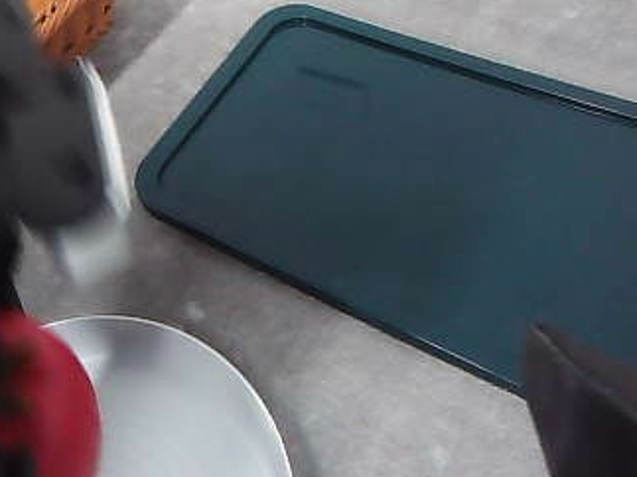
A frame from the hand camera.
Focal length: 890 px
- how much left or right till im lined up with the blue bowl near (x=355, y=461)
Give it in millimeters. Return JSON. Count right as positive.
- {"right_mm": null}
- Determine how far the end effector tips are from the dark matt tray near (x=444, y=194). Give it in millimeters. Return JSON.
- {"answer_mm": 326}
